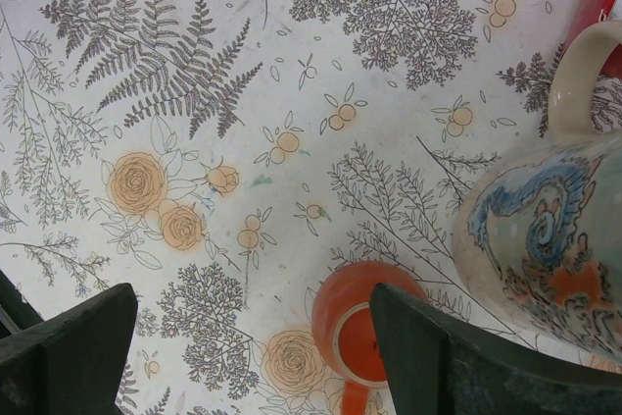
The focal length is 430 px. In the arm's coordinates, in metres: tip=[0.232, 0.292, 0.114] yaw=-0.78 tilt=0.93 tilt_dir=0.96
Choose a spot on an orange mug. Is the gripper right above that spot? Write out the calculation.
Orange mug: at (341, 316)
Where the gripper would land: (294, 278)
Offset right in the image ≈ 0.028 m
Offset up in the image ≈ -0.014 m
Image right, in the arm's axes = (cos(yaw), sin(yaw)) = (cos(-0.78), sin(-0.78)) = (0.711, -0.703)
Image up, in the arm's axes = (-sin(yaw), cos(yaw)) = (0.703, 0.711)
Move = offset right * image right + offset up * image up = 0.028 * (0.711, -0.703) + (-0.014) * (0.703, 0.711) = (0.010, -0.030) m
New position = tip + move = (0.232, 0.292) + (0.010, -0.030) = (0.242, 0.262) m
Distance to move = sqrt(0.010^2 + (-0.030)^2) = 0.032 m
Lined up (within 0.02 m)? 0.032 >= 0.02, so no
